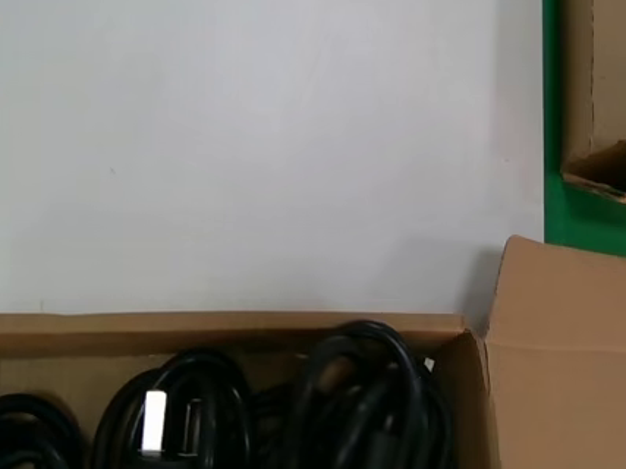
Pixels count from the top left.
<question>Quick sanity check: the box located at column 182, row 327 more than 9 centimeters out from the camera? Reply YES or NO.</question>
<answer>YES</answer>
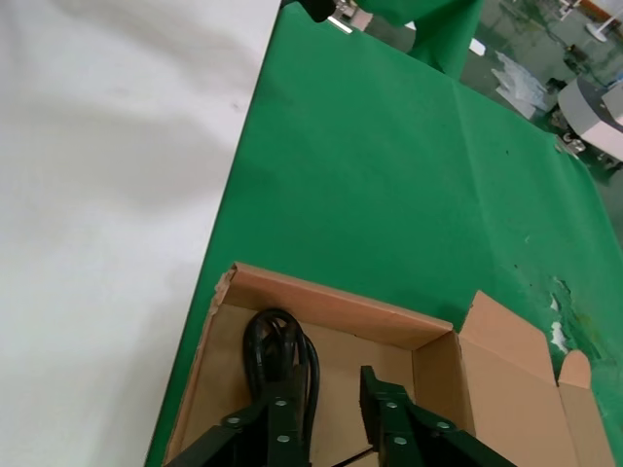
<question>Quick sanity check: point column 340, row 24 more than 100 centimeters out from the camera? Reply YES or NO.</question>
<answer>NO</answer>
